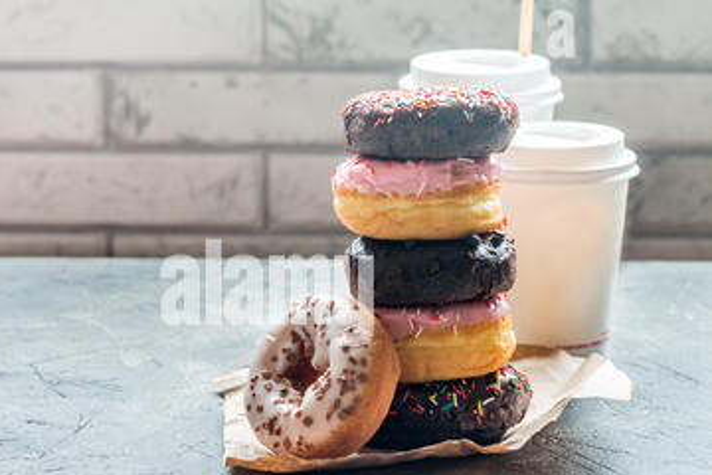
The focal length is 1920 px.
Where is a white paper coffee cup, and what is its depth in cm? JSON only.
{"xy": [566, 228], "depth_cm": 102.0}
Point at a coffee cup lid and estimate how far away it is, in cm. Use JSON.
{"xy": [483, 70], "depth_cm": 105.7}
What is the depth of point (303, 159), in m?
1.33
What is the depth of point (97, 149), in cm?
134.1
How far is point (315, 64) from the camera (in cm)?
131.1
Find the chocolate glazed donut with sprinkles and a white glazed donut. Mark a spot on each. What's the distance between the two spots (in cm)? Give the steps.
Chocolate glazed donut with sprinkles: at (430, 123), depth ≈ 87.8 cm
White glazed donut: at (321, 380), depth ≈ 88.1 cm
Gap across the image ≈ 12.8 cm
Depth gap = 88.1 − 87.8 = 0.3 cm
Straight-line distance = √(gap across the image² + depth gap²) = √(12.8² + 0.3²) = 12.8 cm
